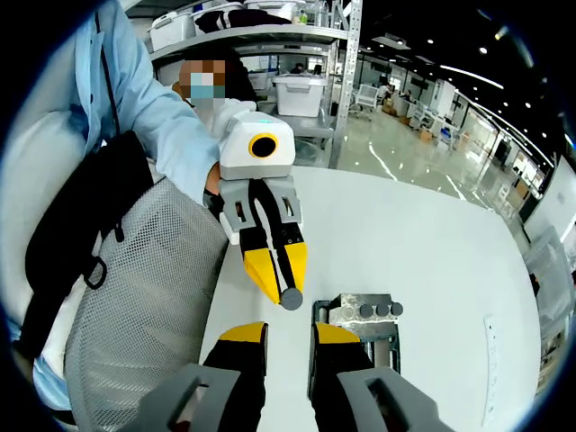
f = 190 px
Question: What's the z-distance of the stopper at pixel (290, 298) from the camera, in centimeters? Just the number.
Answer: 14.3

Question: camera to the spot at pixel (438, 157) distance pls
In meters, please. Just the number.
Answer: 2.632

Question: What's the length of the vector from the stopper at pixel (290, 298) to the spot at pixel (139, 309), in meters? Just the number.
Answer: 0.234

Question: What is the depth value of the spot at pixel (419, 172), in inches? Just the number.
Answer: 84.6

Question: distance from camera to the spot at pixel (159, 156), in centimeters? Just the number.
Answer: 21.9

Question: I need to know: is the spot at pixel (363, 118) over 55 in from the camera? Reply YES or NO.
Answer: YES

